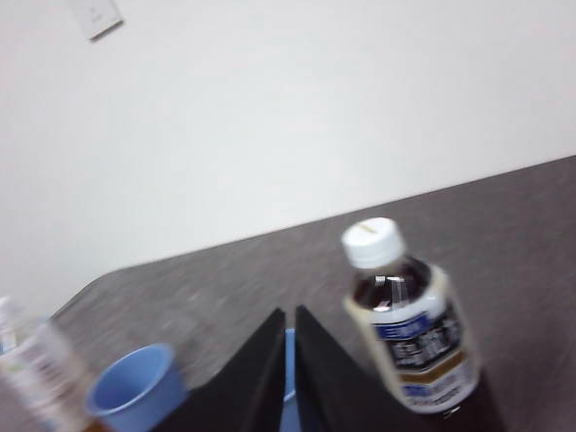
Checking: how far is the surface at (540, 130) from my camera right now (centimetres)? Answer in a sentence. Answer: The surface at (540, 130) is at a depth of 66.1 centimetres.
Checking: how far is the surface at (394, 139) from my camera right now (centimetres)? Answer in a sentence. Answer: The surface at (394, 139) is at a depth of 73.6 centimetres.
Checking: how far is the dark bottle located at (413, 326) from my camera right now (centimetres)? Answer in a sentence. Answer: The dark bottle located at (413, 326) is at a depth of 23.8 centimetres.
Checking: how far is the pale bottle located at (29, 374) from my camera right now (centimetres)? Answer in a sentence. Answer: The pale bottle located at (29, 374) is at a depth of 42.7 centimetres.
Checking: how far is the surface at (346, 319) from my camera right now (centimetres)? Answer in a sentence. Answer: The surface at (346, 319) is at a depth of 53.5 centimetres.
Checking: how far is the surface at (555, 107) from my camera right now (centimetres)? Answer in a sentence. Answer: The surface at (555, 107) is at a depth of 64.0 centimetres.
